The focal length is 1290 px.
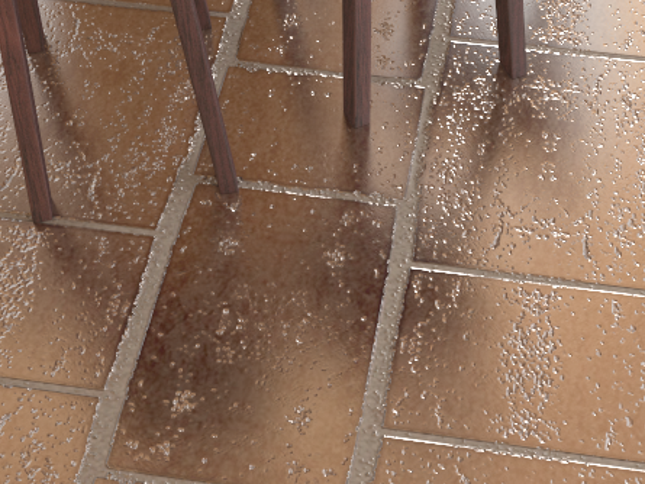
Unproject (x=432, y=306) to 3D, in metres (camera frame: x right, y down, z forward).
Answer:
(0.17, 0.10, 1.99)

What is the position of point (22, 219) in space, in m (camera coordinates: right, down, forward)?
(-0.49, -0.04, 2.12)

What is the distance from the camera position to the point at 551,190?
212 cm

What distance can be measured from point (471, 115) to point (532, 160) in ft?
0.47

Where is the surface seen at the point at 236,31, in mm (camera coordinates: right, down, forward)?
(-158, -390, 2373)

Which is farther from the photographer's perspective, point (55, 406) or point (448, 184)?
point (448, 184)

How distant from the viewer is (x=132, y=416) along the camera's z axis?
6.21 ft

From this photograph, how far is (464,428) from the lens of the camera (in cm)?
186

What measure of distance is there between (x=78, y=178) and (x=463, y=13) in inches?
30.4

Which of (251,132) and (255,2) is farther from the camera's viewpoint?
(255,2)

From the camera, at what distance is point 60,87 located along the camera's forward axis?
90.6 inches

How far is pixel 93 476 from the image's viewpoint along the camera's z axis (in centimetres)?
184

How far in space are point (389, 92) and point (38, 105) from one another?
62 cm

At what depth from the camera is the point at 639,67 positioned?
228 centimetres

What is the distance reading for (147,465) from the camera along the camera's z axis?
6.05 feet

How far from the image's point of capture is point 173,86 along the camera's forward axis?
7.52 ft

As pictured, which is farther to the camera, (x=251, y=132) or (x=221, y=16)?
(x=221, y=16)

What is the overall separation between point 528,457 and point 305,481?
0.32m

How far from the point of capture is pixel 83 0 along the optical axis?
244 centimetres

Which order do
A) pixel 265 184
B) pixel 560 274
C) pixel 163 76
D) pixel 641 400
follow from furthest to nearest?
pixel 163 76, pixel 265 184, pixel 560 274, pixel 641 400

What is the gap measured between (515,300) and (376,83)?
516mm

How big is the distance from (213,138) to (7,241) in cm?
37

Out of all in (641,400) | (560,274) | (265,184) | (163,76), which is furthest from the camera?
(163,76)
